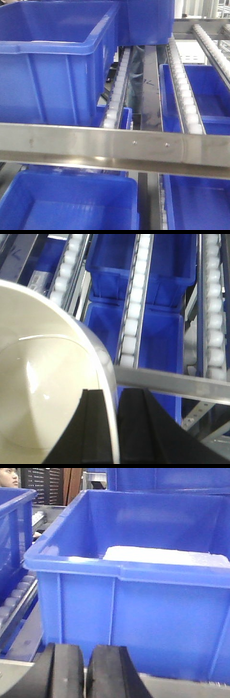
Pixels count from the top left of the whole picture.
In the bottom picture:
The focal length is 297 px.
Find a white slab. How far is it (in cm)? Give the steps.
Location: (166, 557)
Opposite edges: (105, 552), (228, 560)
Size in the image = √((228 − 105)² + (560 − 552)²) = 123 px
Real size ≈ 24.4 cm
Distance = focal length × real size / size in the image = 297 × 24.4 / 123 = 58.9 cm
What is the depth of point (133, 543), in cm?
78.0
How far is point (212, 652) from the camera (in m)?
0.392
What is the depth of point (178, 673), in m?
0.417
